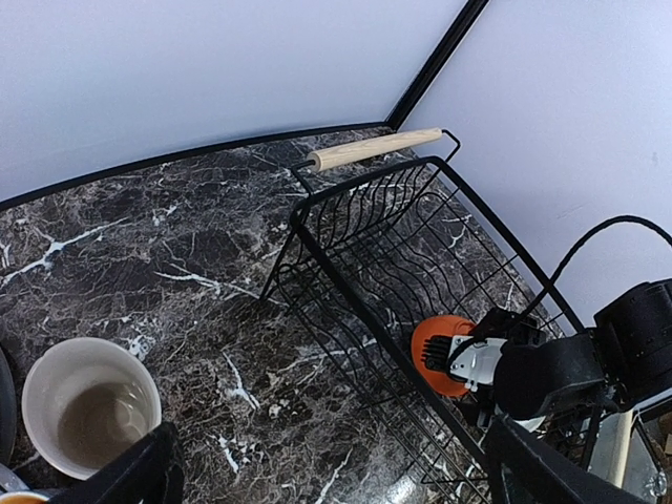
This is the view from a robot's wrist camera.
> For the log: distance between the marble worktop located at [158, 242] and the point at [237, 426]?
About 0.236 m
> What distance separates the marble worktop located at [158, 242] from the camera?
About 0.409 m
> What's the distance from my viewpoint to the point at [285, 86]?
About 0.565 m
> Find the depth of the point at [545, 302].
About 0.697 m
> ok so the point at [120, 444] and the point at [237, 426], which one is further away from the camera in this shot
The point at [237, 426]
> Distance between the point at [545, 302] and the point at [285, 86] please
About 0.694 m
